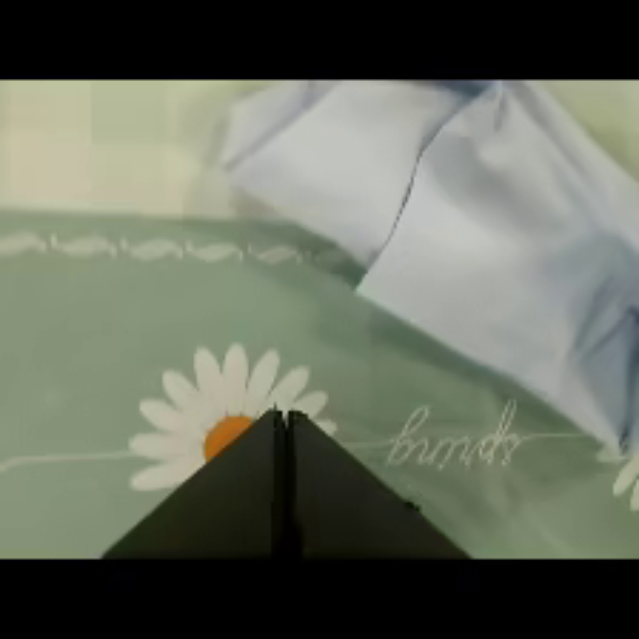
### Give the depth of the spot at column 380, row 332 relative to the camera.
About 0.408 m.

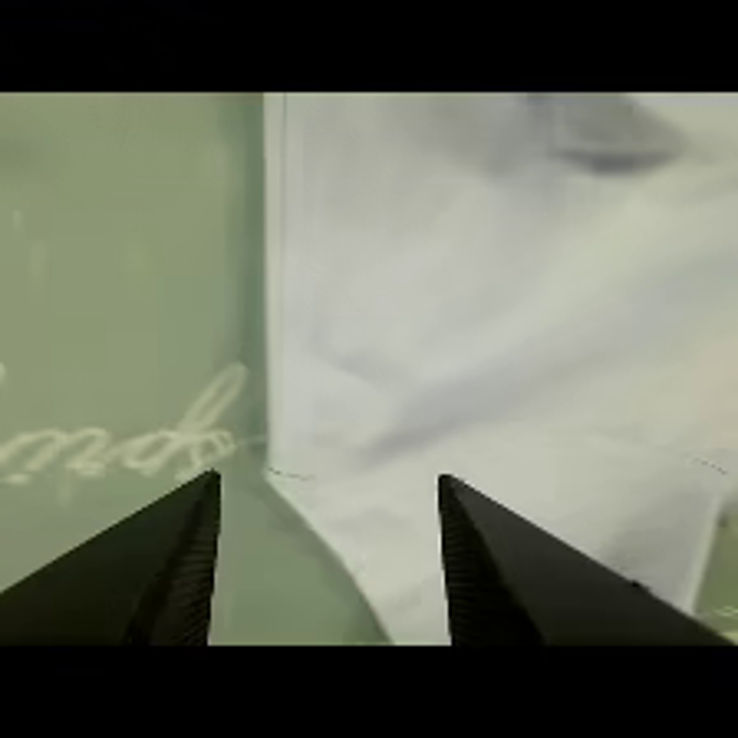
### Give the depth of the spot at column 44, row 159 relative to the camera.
About 0.175 m.

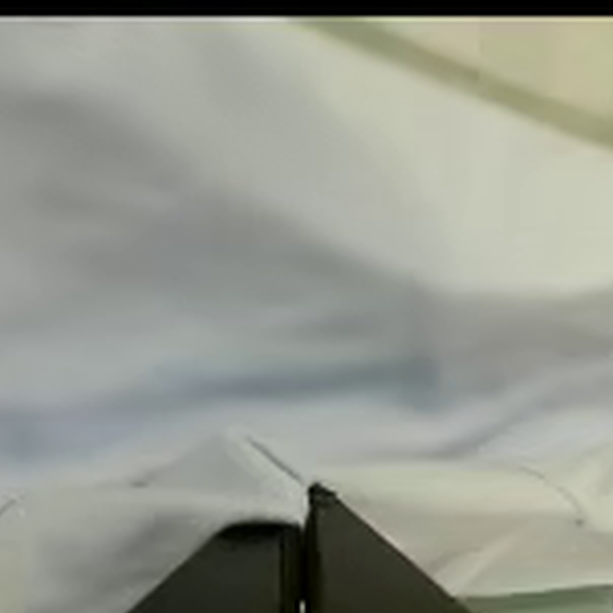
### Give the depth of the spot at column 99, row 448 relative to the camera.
About 0.262 m.

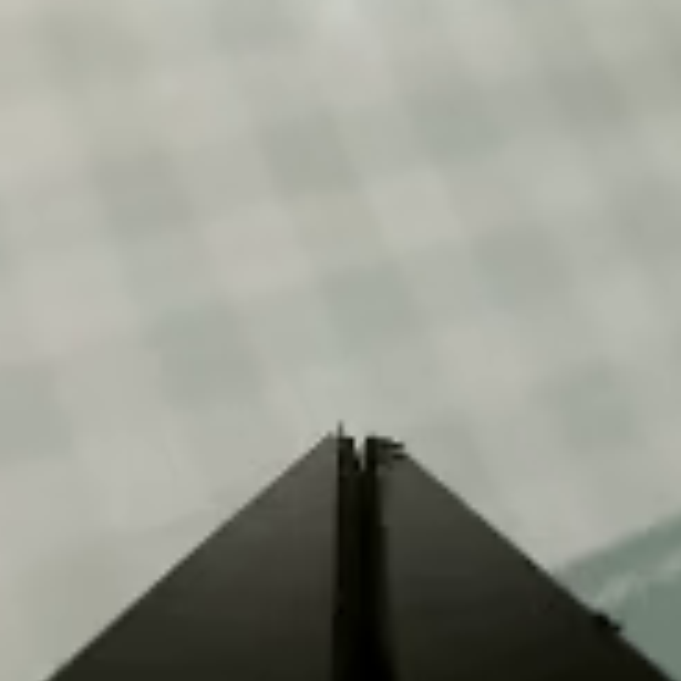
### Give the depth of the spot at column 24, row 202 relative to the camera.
About 0.499 m.

